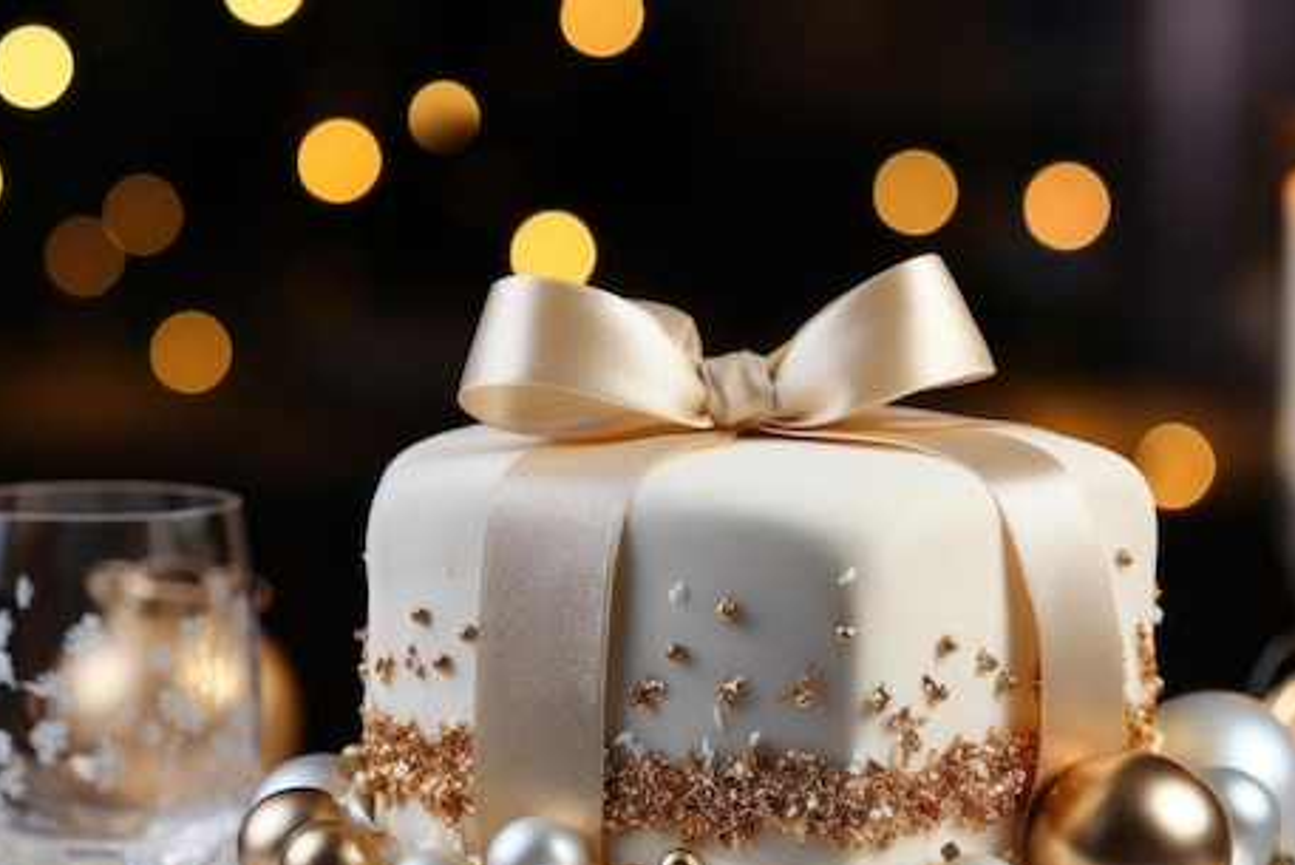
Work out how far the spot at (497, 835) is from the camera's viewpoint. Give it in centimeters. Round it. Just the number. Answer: 108
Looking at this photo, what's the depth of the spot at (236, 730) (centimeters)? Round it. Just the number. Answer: 122
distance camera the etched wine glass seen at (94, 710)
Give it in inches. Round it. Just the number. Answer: 47
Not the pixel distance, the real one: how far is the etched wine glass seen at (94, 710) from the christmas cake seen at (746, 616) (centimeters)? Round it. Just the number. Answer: 23
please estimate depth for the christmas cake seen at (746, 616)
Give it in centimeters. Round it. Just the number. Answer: 107
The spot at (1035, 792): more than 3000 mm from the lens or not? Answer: No.
